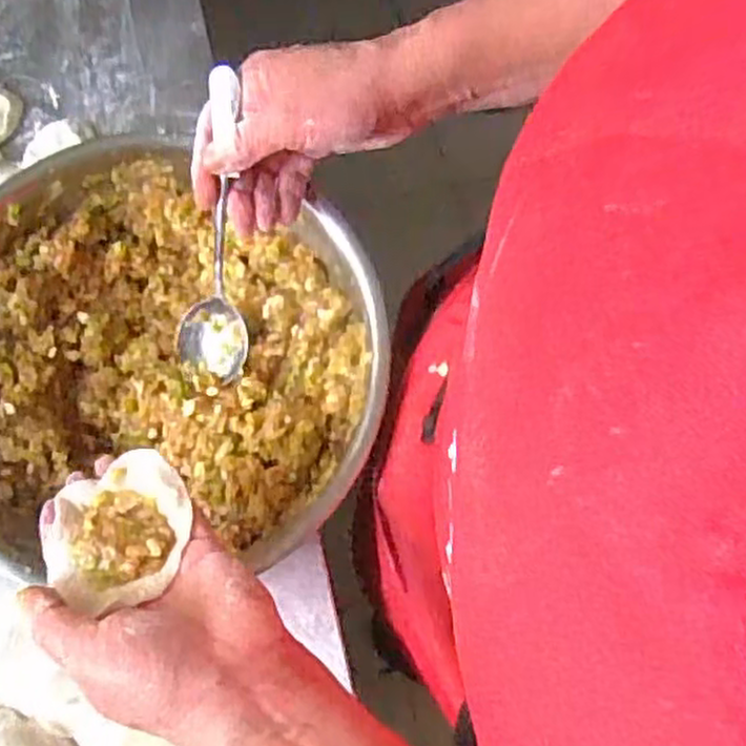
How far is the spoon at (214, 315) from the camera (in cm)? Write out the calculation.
Opposite edges: (216, 67), (214, 384)
Real size parallel to the image plane: about 17.1 cm
Apparent size = sqrt((216 - 214)^2 + (384 - 67)^2) = 317 px
Focal length: about 790 px
Depth = focal length * real size / apparent size = 790 * 17.1 / 317 = 42.6 cm
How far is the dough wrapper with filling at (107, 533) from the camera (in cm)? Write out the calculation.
Opposite edges: (128, 452), (128, 609)
Real size parallel to the image plane: about 7.2 cm
Apparent size = 609 - 452 = 157 px
Depth = focal length * real size / apparent size = 790 * 7.2 / 157 = 36.2 cm
